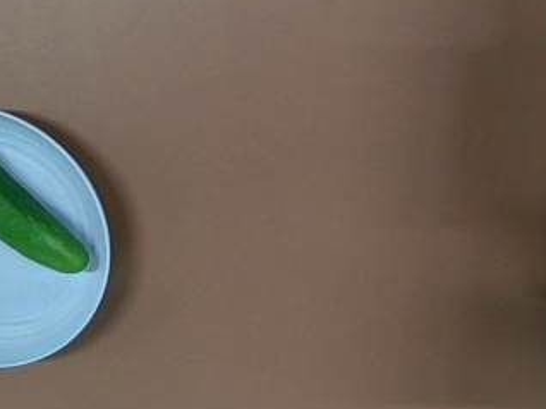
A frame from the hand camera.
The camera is 53.9 centimetres above the table.
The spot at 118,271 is 0.0 centimetres above the table.
